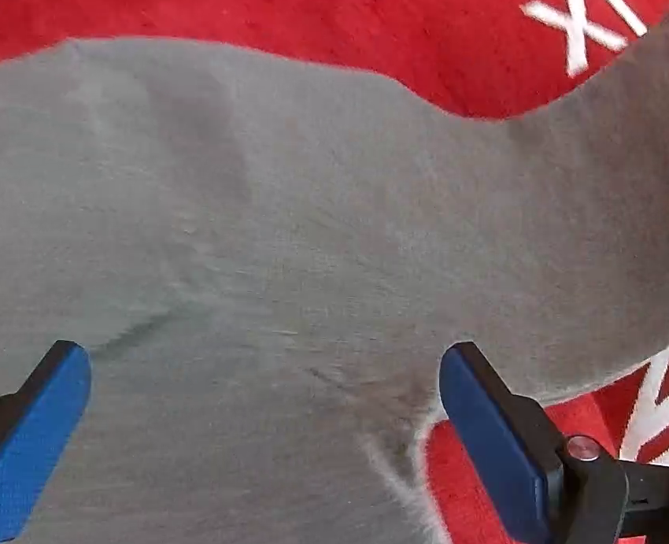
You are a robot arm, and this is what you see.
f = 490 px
### What's the distance to point x=412, y=471 from the camera position (cm)? Leave out the unit.
13.9

### Guess how far point x=170, y=68 is from the lens. I need it in cm. Leave out the unit.
16.0

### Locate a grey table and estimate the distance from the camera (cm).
no grey table visible

